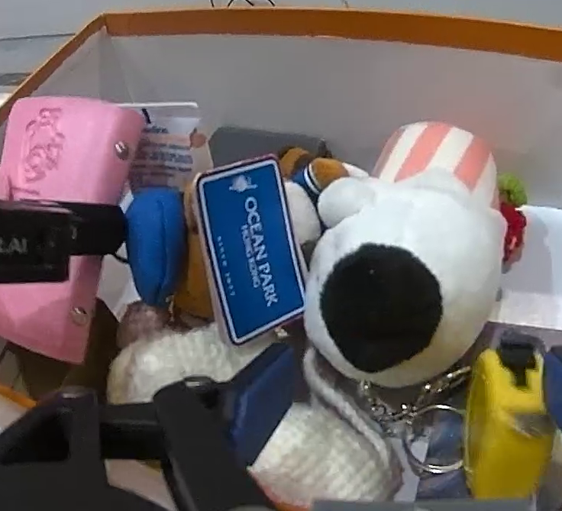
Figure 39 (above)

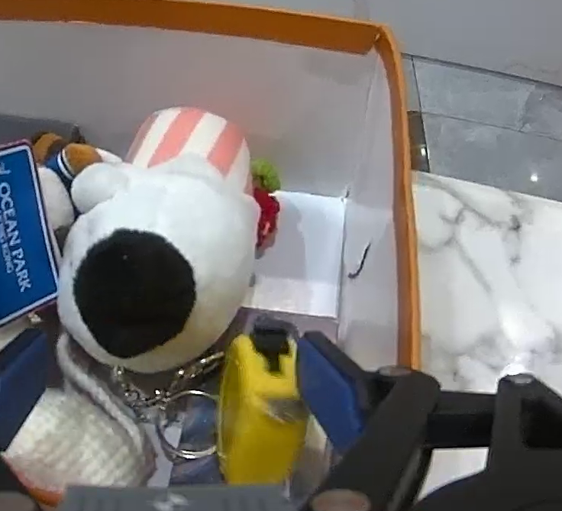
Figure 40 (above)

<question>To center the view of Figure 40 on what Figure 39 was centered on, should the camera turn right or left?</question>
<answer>Left.</answer>
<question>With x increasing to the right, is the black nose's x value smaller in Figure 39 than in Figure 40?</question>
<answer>No.</answer>
